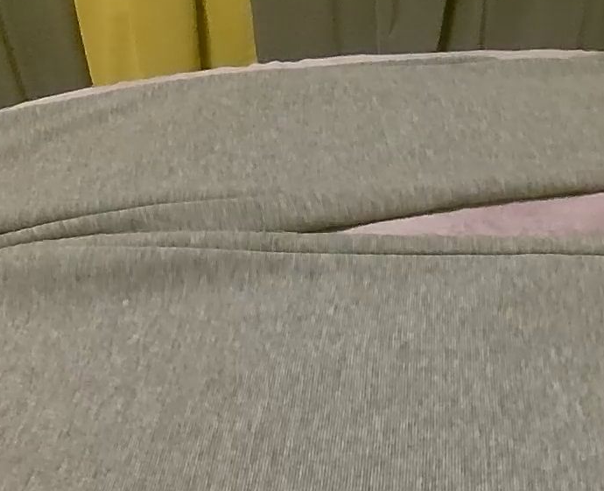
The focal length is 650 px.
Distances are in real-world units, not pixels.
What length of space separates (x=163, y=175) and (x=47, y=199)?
71mm

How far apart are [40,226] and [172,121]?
115mm

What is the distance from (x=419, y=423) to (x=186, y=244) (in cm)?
14.6

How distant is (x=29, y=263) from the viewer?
313 mm

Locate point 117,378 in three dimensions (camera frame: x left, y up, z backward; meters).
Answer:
(0.075, -0.051, -0.253)

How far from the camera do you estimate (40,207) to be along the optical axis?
356 mm

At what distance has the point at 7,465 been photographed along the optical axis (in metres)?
0.222

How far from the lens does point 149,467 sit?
0.217 m

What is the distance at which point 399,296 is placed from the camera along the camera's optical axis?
0.273m

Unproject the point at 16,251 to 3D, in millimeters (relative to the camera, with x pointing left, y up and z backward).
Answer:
(151, 3, -324)

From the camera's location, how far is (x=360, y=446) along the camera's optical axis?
21.6 cm

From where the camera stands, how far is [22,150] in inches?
16.01

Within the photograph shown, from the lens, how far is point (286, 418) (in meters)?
0.230

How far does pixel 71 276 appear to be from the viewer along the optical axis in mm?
302

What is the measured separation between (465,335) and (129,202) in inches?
7.58

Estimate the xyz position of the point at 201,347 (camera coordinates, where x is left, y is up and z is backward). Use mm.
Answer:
(41, -40, -263)

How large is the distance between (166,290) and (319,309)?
0.070 meters
